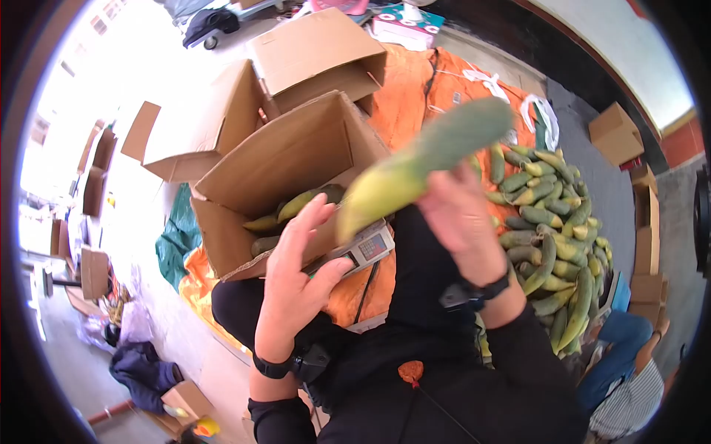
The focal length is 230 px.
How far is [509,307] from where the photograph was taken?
9.71 inches

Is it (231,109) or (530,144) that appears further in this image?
(530,144)

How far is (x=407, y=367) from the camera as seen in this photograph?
0.27 m

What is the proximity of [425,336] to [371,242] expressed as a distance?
387 mm

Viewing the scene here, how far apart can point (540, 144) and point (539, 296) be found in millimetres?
754

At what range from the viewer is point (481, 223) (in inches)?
8.77

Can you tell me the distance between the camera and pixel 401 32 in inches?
35.48

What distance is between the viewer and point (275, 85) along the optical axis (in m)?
0.48

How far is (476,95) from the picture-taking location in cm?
91.8

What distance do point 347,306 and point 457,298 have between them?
0.55 m

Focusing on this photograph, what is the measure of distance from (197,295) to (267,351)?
836 millimetres

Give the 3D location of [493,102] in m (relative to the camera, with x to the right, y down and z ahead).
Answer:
(0.121, -0.115, 0.171)

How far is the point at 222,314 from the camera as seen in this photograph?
34.3cm

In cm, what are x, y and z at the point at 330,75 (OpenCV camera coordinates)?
(-12.7, -51.9, 68.1)

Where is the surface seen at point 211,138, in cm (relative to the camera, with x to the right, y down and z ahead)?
(-37.9, -20.5, 43.5)

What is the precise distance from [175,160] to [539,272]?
1320 millimetres

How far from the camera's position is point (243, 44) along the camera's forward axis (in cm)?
90.9

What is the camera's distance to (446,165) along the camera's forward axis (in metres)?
0.20

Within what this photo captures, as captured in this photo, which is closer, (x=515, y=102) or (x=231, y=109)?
(x=231, y=109)

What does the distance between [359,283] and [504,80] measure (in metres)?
1.40
